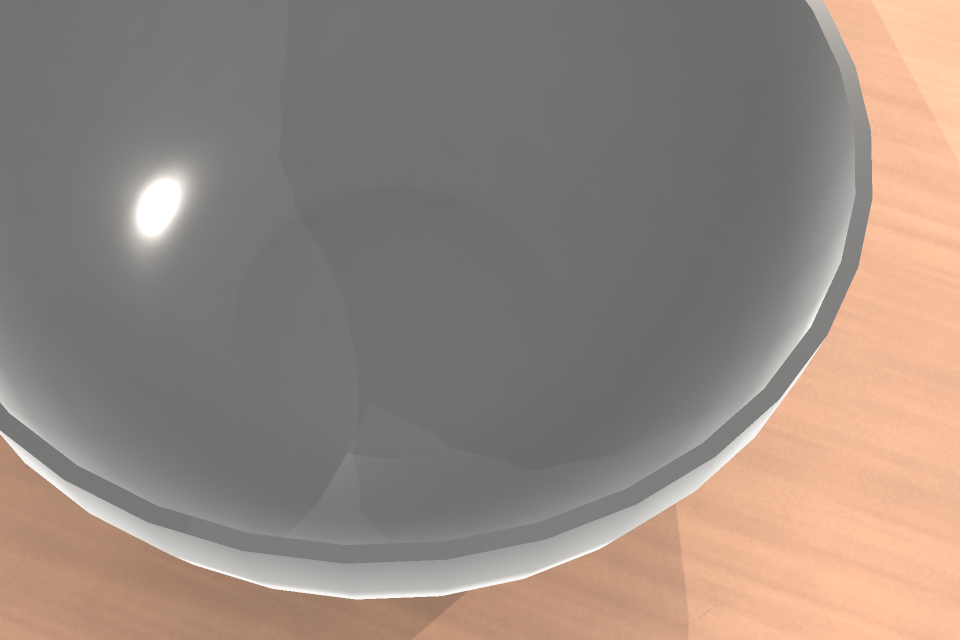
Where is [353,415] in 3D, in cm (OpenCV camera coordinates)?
(-2.7, 2.0, 31.4)

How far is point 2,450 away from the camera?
12.31 inches

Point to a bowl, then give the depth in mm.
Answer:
[413, 268], 335 mm

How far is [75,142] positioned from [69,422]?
0.224ft

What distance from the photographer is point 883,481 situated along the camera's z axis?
0.314m

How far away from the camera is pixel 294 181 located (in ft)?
1.130

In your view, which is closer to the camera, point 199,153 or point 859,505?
point 859,505

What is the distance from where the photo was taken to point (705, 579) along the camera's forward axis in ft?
0.988

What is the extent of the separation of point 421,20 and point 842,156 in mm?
114

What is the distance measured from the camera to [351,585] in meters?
0.233

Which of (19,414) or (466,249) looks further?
(466,249)

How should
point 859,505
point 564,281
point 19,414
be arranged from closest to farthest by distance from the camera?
point 19,414 → point 859,505 → point 564,281

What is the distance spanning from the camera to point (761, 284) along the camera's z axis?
0.295 meters

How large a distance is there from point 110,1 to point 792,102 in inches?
5.68

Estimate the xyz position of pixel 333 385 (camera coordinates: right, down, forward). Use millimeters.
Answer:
(-31, 14, 318)

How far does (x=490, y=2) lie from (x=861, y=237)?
121 mm

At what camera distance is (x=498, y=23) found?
34.3 centimetres

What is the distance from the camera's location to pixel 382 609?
0.971 feet
